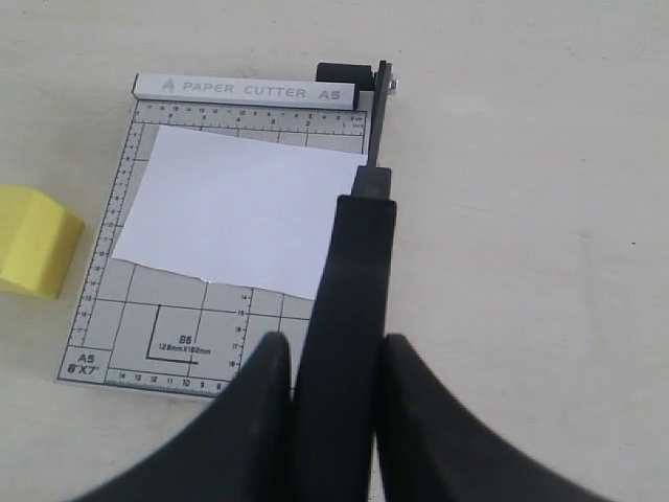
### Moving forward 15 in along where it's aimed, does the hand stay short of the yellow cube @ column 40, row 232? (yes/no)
No

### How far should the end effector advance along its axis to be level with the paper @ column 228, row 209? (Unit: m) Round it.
0.23

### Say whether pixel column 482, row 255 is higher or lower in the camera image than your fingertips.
Higher

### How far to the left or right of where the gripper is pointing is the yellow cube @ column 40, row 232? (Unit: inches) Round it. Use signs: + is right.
-8

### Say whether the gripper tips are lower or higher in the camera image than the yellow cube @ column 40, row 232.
Lower

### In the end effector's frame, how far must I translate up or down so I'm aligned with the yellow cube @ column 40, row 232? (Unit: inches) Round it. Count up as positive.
-2

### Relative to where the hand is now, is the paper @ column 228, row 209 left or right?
left

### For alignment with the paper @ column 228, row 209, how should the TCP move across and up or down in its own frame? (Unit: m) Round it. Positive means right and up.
(-0.07, -0.04)

